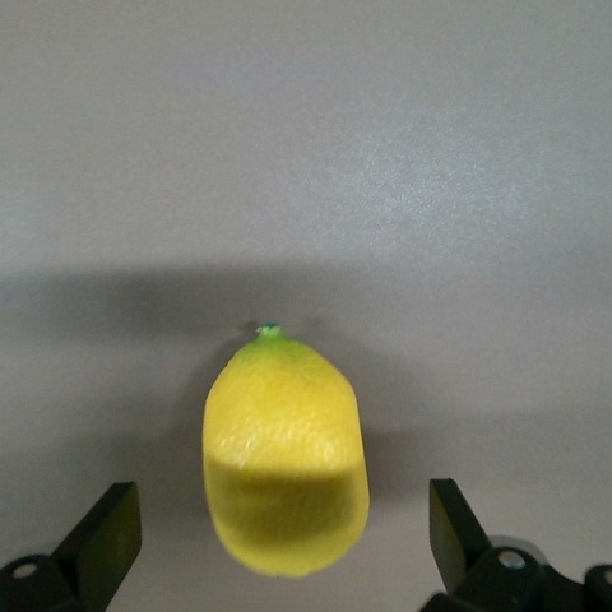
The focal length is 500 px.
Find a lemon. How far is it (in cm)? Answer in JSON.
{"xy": [282, 443], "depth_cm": 15.3}
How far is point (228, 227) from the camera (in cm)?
19.7
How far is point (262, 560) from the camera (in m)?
0.158
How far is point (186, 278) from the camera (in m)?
0.199
